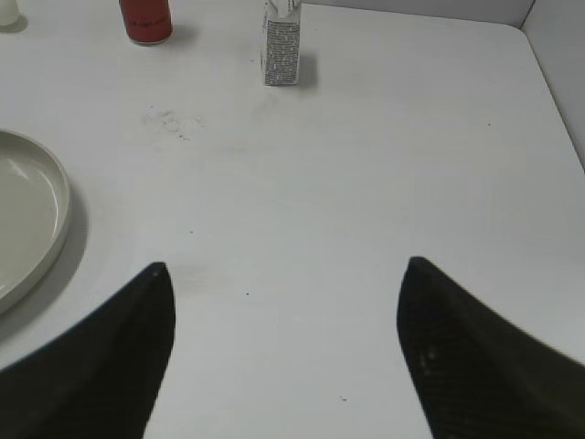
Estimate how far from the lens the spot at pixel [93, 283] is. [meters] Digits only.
0.37
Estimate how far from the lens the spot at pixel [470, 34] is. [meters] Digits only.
0.59
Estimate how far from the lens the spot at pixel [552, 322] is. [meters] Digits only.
0.34
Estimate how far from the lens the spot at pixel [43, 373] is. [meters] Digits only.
0.07
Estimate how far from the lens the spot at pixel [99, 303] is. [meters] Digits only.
0.36
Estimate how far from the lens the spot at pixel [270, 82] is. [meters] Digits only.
0.52
